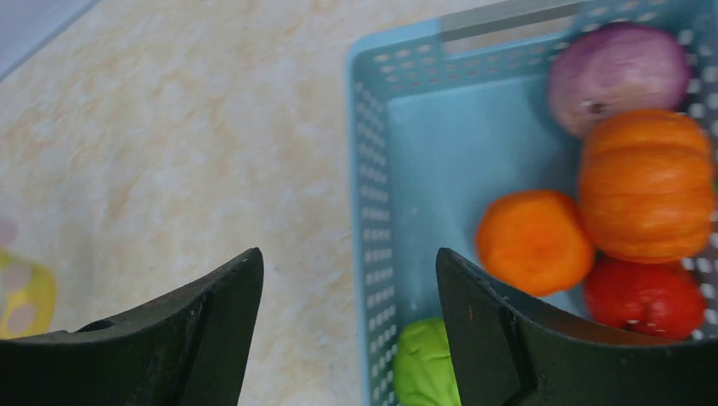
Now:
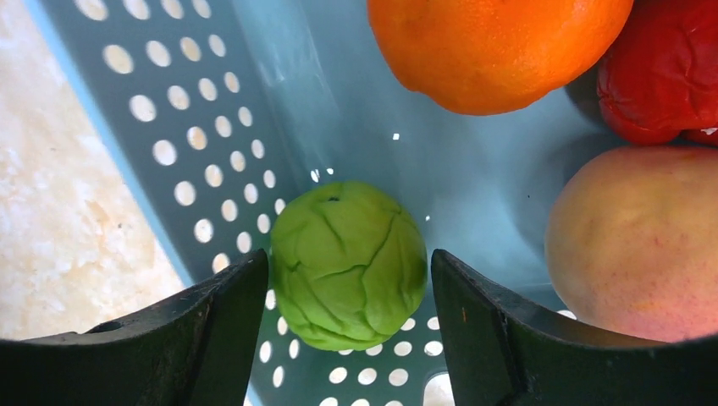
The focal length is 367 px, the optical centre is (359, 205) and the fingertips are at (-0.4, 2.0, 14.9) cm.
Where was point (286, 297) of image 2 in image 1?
[404, 371]
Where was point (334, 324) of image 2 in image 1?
[433, 392]
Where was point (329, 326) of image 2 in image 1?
[429, 393]
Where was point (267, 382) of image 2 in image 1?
out of view
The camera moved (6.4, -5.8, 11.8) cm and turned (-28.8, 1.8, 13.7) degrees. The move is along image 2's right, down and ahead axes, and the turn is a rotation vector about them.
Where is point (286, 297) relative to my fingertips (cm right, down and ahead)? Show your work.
Match in image 1: (404, 371)
Lens distortion: small
Corrected for the turn = (404, 371) rotated by (28.8, -1.8, -13.7) degrees = (403, 165)
Parallax in y = 165 - 297 = -132 px
Pixels from centre = 165 - 205 = -40 px
Depth = (focal length * move down - pixels from centre * move ahead) / parallax = (367 * (-5.8) - (-40) * 11.8) / (-132) = (-2128.6 - (-472)) / (-132) = -1656.6 / (-132) = 12.5 cm
Right of the camera = (x - centre x) * depth / focal length = (286 - 359) * 12.5 / 367 = -2.5 cm
Down from the camera = (y - centre y) * depth / focal length = (297 - 205) * 12.5 / 367 = 3.1 cm
Offset = (right, down, depth) - fingertips = (-2.5, 3.1, 12.5) - (-0.4, 2.0, 14.9) = (-2.1, 1.1, -2.4) cm
If I closed now, would that point be between the fingertips? maybe
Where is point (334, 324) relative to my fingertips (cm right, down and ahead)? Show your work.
Match in image 1: (433, 392)
Lens distortion: small
Corrected for the turn = (433, 392) rotated by (28.8, -1.8, -13.7) degrees = (431, 176)
Parallax in y = 176 - 324 = -148 px
Pixels from centre = 176 - 205 = -29 px
Depth = (focal length * move down - pixels from centre * move ahead) / parallax = (367 * (-5.8) - (-29) * 11.8) / (-148) = (-2128.6 - (-342.2)) / (-148) = -1786.4 / (-148) = 12.1 cm
Right of the camera = (x - centre x) * depth / focal length = (334 - 359) * 12.1 / 367 = -0.8 cm
Down from the camera = (y - centre y) * depth / focal length = (324 - 205) * 12.1 / 367 = 3.9 cm
Offset = (right, down, depth) - fingertips = (-0.8, 3.9, 12.1) - (-0.4, 2.0, 14.9) = (-0.4, 1.9, -2.8) cm
If I closed now, would that point be between the fingertips? maybe
